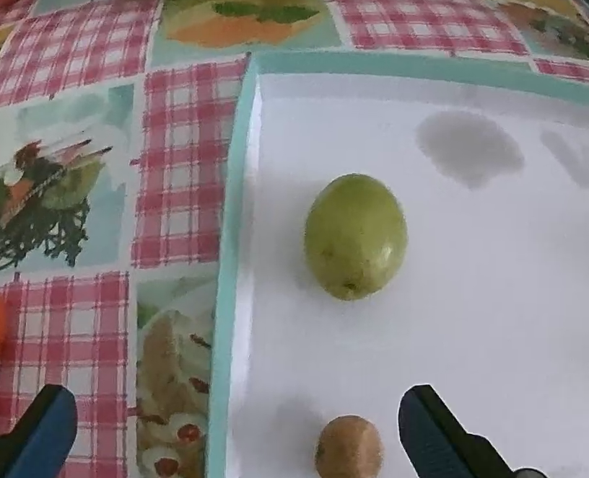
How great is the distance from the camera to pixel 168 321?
18.0 centimetres

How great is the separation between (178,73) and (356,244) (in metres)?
0.160

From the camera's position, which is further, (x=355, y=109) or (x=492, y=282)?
(x=355, y=109)

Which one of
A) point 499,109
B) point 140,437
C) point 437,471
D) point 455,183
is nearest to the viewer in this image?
point 437,471

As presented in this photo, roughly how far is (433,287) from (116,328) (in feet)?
0.453

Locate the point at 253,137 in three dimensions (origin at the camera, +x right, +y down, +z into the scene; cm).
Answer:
(-1.9, -4.9, 21.0)

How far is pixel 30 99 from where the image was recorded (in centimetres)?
24.1

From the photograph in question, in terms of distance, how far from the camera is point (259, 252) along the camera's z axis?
0.625 ft

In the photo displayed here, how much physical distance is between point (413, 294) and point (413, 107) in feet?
0.351

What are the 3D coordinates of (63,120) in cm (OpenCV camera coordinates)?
(-13.5, -7.4, 23.3)

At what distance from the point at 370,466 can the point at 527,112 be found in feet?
0.689

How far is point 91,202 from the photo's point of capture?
208mm

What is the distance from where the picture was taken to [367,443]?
137 millimetres

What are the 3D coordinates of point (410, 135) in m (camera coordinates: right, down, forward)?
(0.061, -0.054, 0.221)

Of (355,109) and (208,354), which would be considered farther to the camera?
(355,109)

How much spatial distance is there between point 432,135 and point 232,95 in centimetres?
11.0

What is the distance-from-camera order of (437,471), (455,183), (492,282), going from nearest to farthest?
(437,471)
(492,282)
(455,183)

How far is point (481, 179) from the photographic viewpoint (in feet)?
0.687

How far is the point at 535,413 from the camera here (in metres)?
0.158

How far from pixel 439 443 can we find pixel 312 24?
25.3 centimetres

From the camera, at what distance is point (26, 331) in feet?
0.576

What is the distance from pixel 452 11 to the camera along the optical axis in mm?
277
